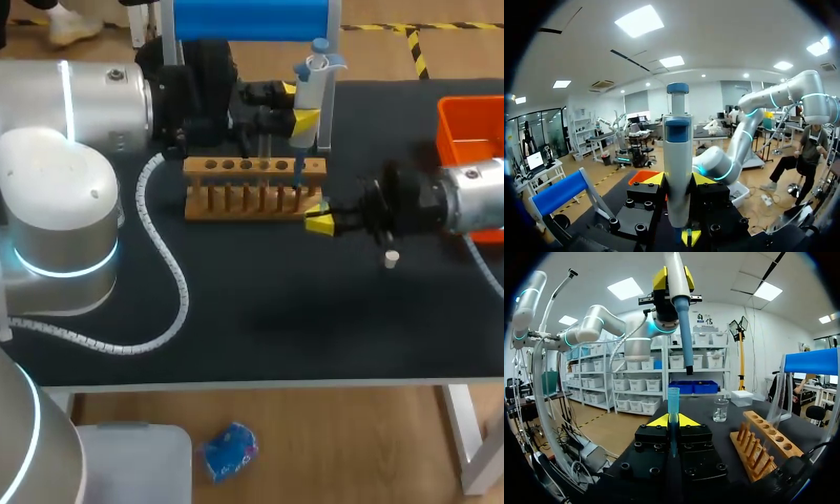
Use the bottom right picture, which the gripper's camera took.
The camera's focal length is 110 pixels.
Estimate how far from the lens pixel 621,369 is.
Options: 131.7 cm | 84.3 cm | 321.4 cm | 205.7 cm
205.7 cm
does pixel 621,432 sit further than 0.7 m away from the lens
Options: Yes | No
Yes
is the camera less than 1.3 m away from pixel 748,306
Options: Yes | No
No
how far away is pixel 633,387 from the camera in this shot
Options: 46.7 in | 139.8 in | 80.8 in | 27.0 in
80.8 in
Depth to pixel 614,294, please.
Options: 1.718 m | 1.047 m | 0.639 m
1.718 m
